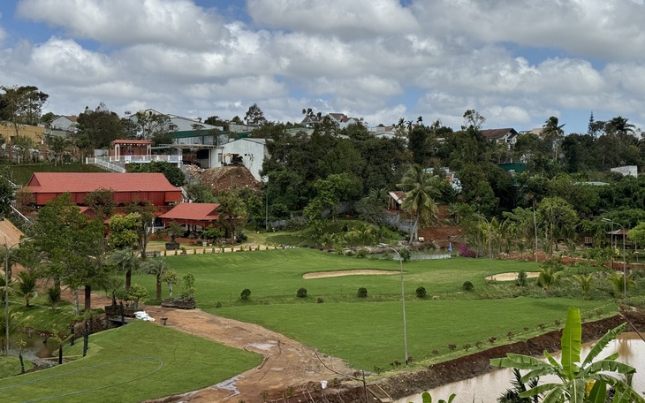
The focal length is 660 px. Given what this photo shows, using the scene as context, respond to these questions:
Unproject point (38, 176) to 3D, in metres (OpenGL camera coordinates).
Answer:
(-31.04, 2.75, -72.44)

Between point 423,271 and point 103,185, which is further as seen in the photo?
point 103,185

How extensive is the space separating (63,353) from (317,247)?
38.6m

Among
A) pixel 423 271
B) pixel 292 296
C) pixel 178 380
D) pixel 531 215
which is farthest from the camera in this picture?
pixel 531 215

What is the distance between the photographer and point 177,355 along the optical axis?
1197 inches

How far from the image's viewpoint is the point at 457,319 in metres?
37.6

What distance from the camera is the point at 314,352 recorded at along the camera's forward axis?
31000 millimetres

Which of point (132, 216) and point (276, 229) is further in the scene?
point (276, 229)

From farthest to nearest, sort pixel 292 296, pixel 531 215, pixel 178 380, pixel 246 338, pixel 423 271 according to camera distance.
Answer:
pixel 531 215 > pixel 423 271 > pixel 292 296 > pixel 246 338 > pixel 178 380

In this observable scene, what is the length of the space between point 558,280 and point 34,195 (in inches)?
2086

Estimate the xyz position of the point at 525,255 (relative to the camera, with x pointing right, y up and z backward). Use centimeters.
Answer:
(1977, -530, -6462)

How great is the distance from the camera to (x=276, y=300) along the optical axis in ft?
141

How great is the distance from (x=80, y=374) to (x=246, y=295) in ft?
50.7

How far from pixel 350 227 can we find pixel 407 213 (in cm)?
721

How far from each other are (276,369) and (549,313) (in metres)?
19.4

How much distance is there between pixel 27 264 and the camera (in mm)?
41625

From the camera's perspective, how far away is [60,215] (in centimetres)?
3953

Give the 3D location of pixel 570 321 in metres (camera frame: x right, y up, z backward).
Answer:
(5.98, -2.89, -15.99)

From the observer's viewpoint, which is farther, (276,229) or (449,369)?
(276,229)

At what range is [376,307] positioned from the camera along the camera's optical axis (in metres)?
40.7

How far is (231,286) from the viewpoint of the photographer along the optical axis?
4638 centimetres

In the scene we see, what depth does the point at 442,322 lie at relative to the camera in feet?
121

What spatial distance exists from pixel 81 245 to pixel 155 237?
3113cm
